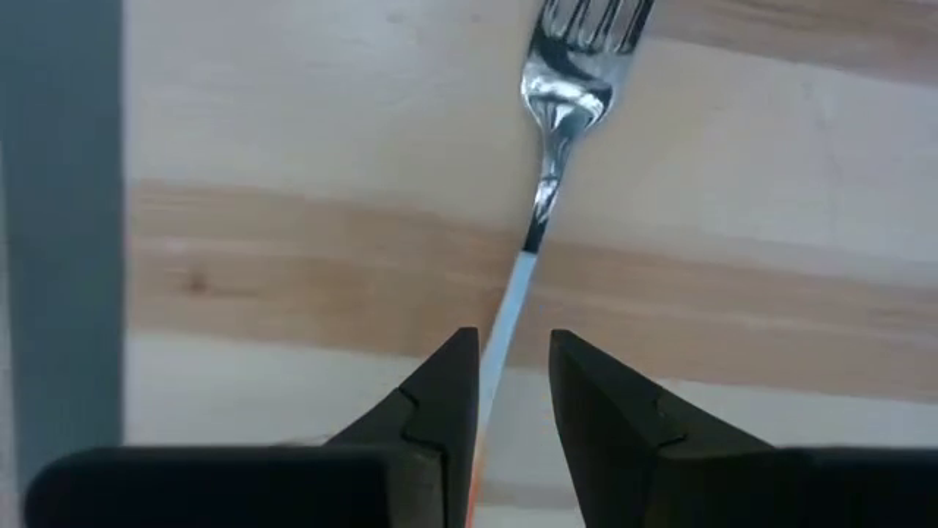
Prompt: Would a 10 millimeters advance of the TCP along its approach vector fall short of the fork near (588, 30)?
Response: Yes.

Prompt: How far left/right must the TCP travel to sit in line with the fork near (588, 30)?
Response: Right: 17 millimeters.

